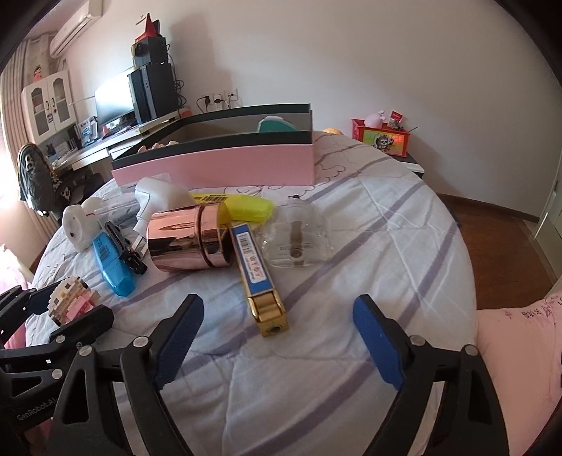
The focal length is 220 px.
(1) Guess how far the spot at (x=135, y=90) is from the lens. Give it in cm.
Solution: The camera is separated from the spot at (x=135, y=90) by 82.0 cm.
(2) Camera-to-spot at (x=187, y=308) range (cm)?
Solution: From the lens, the spot at (x=187, y=308) is about 9.1 cm away.
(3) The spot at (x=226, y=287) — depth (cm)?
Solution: From the lens, the spot at (x=226, y=287) is about 13.2 cm away.
